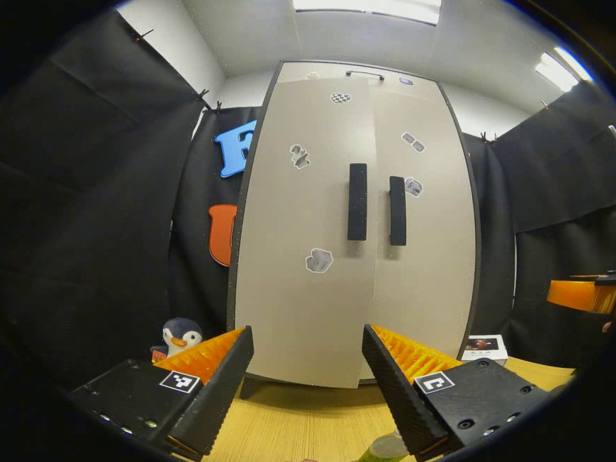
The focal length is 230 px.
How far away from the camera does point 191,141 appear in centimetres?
103.0

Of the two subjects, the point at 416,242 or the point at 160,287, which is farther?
the point at 160,287

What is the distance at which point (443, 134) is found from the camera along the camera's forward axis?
1.467 ft

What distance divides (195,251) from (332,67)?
99.8 cm

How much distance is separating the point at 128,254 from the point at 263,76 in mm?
2081

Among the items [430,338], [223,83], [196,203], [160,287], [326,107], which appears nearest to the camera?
[430,338]

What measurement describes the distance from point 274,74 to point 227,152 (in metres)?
0.606

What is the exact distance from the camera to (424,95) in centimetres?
47.3

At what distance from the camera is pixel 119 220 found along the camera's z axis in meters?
0.607

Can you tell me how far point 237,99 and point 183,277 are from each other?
176.8 centimetres

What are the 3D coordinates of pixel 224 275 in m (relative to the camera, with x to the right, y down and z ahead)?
(-0.379, 0.230, 0.951)

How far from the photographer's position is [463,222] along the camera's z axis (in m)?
0.416

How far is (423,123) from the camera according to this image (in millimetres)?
455

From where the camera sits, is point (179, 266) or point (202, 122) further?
point (202, 122)

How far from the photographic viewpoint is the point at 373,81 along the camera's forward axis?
0.491 m

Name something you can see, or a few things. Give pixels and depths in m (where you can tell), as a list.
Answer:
- green bottle (381, 455)
- pale cabinet (311, 311)
- penguin toy (181, 335): 0.457 m
- wooden table (297, 423)

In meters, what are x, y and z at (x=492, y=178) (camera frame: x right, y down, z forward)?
(1.033, -0.331, 0.909)

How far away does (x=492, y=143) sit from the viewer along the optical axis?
940mm
